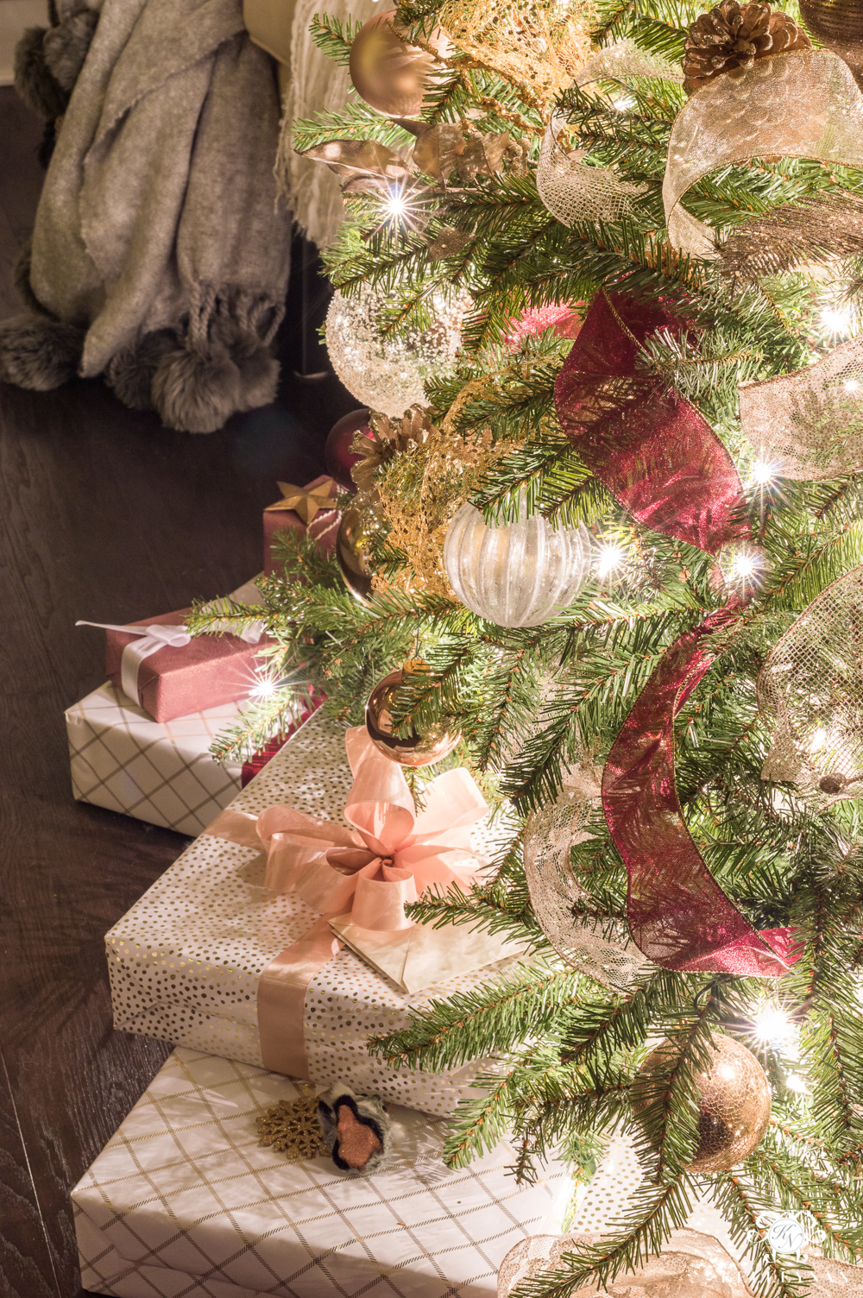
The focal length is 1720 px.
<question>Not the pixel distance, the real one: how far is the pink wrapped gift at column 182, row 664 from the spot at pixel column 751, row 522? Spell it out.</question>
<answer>twenty-seven inches</answer>
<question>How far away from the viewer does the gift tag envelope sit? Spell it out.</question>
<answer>forty-two inches</answer>
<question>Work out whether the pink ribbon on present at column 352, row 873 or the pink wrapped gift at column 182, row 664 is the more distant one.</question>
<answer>the pink wrapped gift</answer>
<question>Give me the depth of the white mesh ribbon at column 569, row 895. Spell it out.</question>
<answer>thirty-three inches</answer>
